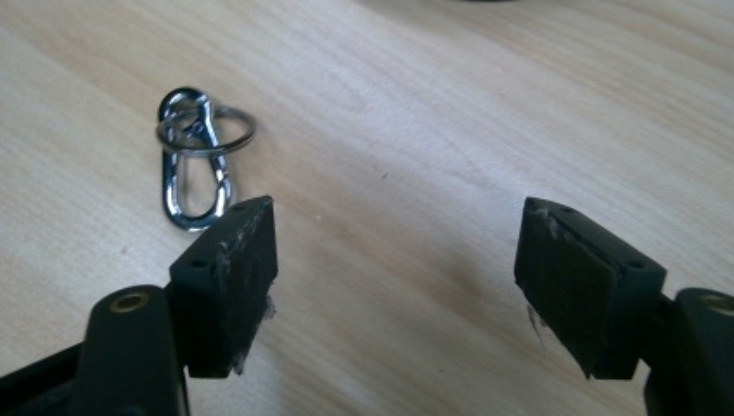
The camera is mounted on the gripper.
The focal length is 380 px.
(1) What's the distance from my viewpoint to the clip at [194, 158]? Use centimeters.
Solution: around 12.7cm
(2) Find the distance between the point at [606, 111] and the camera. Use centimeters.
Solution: around 13.1cm
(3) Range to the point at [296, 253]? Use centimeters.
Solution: around 12.1cm
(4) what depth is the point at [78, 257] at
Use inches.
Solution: around 4.7in
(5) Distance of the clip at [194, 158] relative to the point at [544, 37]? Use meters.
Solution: around 0.132m
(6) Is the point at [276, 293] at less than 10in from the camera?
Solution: yes
